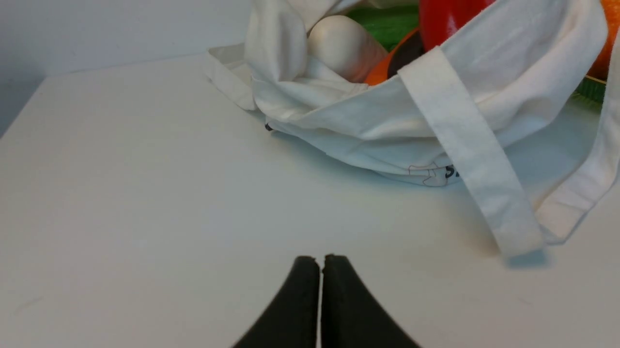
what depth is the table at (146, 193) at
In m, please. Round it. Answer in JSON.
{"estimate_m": 0.37}
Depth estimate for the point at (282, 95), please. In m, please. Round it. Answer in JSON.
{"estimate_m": 0.30}
